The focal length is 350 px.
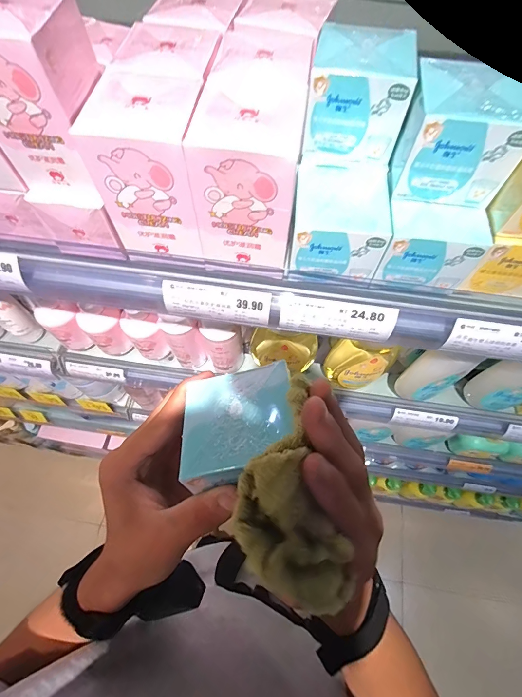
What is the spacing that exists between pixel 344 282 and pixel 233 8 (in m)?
0.218

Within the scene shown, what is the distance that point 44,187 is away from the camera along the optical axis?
23.1 cm

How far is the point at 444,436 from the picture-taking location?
2.176ft

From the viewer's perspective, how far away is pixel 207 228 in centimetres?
23.7

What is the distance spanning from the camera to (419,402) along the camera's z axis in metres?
0.478

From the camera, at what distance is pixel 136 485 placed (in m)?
0.207

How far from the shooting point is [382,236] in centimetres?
22.5

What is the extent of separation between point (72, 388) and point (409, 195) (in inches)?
29.28

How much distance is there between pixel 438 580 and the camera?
1325 mm

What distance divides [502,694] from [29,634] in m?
2.070

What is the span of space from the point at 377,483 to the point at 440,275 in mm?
1054

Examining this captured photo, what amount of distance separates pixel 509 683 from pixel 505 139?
7.080 ft

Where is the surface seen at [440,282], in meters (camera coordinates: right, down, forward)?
(0.134, -0.049, 0.257)

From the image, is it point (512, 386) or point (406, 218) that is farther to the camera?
point (512, 386)

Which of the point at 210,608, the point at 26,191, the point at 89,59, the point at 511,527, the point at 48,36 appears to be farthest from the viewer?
the point at 511,527

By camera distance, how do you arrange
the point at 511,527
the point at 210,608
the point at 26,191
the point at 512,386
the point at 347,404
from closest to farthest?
1. the point at 26,191
2. the point at 210,608
3. the point at 512,386
4. the point at 347,404
5. the point at 511,527

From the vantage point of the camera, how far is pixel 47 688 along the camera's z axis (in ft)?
0.757

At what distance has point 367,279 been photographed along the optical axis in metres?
0.264

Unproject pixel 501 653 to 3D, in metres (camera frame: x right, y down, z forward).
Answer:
(1.034, 1.310, 1.483)

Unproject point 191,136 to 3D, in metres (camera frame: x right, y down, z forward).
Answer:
(-0.037, -0.114, 0.187)

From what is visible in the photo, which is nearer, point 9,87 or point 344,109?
point 9,87

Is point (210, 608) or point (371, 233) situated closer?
point (371, 233)

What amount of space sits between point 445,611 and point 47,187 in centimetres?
185.5
